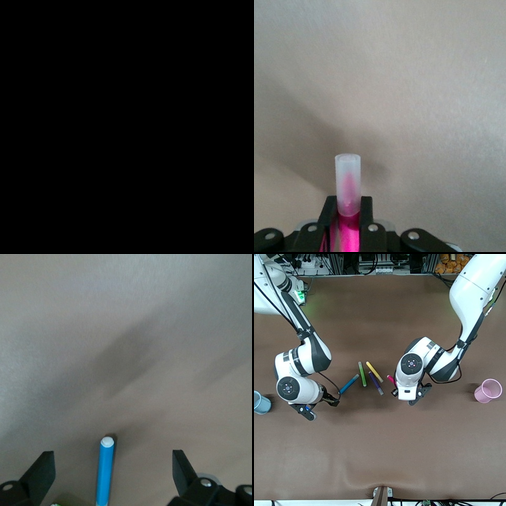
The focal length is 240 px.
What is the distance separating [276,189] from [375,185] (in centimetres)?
8.1

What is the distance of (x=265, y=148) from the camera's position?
0.18 meters

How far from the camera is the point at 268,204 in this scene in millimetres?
192

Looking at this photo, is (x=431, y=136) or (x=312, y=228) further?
(x=431, y=136)

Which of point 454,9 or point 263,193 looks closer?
point 454,9

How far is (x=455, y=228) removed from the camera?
197 millimetres

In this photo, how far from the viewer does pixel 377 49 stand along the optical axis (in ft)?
0.54

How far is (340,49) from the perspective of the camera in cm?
16.5

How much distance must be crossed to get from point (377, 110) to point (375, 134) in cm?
1.8

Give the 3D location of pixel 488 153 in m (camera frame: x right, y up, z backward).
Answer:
(0.080, -0.020, -0.182)

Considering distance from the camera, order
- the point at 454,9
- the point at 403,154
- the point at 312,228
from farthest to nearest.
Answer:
the point at 403,154
the point at 454,9
the point at 312,228

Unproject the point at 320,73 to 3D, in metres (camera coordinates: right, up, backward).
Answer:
(-0.042, 0.038, -0.169)

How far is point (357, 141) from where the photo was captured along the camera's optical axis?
0.591 ft

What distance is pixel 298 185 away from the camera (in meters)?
0.19

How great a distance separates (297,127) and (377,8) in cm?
10.1

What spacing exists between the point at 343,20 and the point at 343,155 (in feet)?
0.30

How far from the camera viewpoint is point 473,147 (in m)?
0.18

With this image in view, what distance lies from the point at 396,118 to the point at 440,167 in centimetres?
5.1

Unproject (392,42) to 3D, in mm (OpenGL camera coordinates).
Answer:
(8, 56, -164)

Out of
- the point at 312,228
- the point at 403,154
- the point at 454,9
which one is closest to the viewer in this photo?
the point at 312,228

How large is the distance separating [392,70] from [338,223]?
0.354 feet

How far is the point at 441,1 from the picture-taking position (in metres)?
0.16

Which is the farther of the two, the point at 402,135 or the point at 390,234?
the point at 402,135
